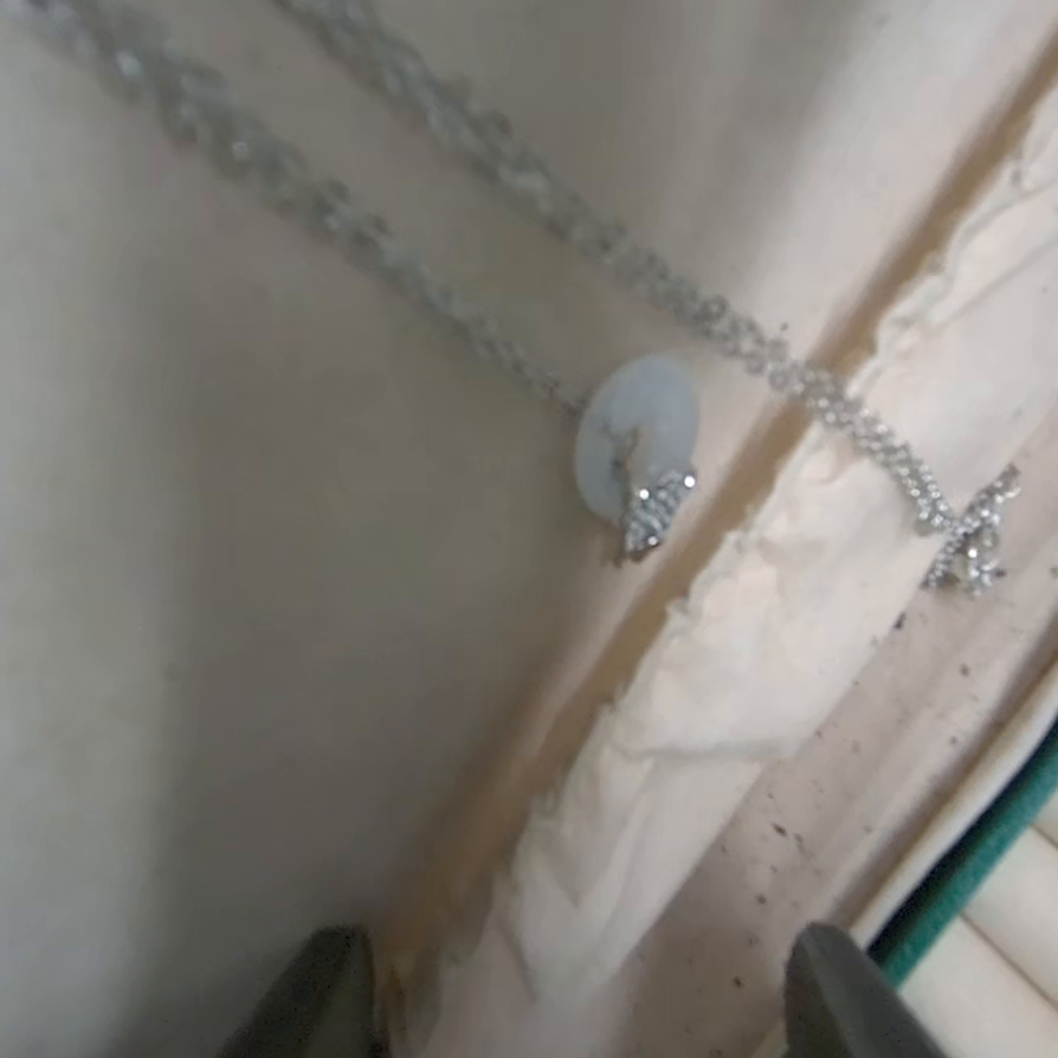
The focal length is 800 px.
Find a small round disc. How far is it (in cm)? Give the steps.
Location: (644, 399)
Opposite edges: (576, 480), (691, 387)
Size in the image = √((691 - 576)² + (480 - 387)²) = 148 px
Real size ≈ 1.6 cm
Distance from the camera = focal length × real size / size in the image = 800 × 1.6 / 148 = 8.6 cm
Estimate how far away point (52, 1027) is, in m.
0.078
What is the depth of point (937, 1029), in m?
0.148
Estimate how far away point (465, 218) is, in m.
0.064
